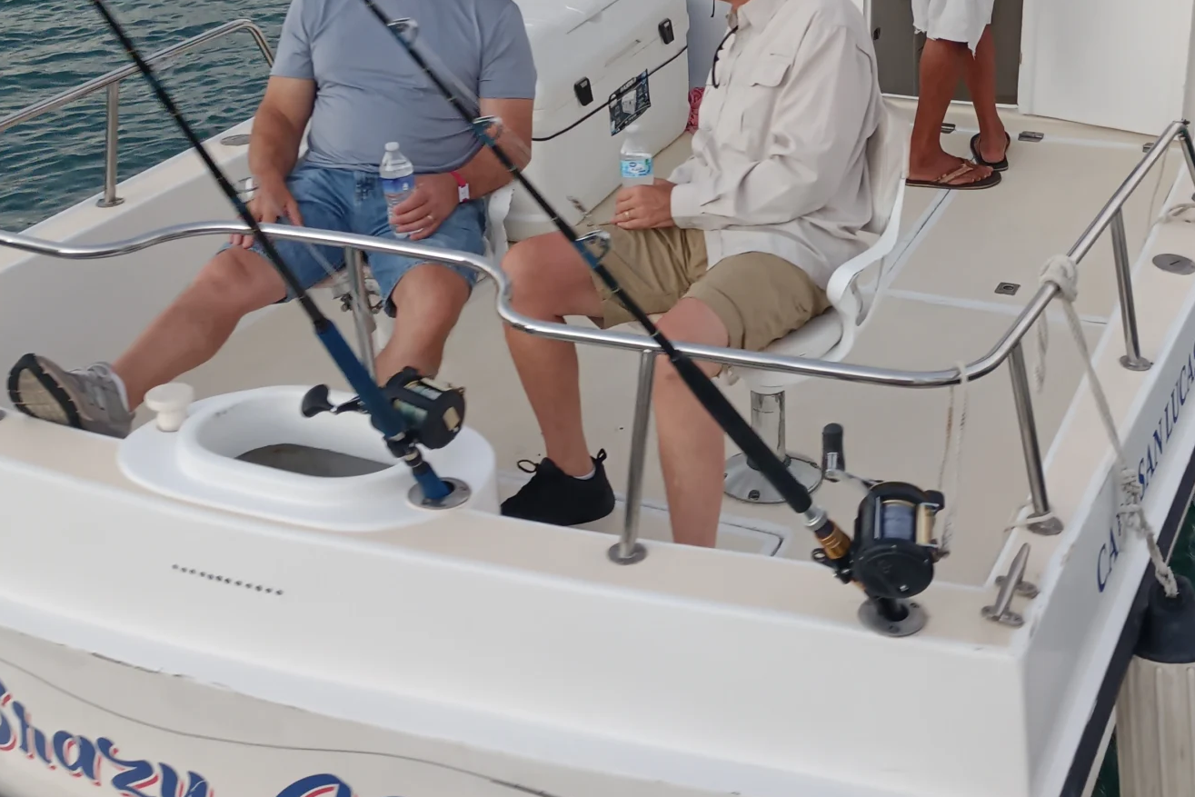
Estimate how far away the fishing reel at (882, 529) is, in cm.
218.0
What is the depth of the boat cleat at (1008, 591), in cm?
232.1
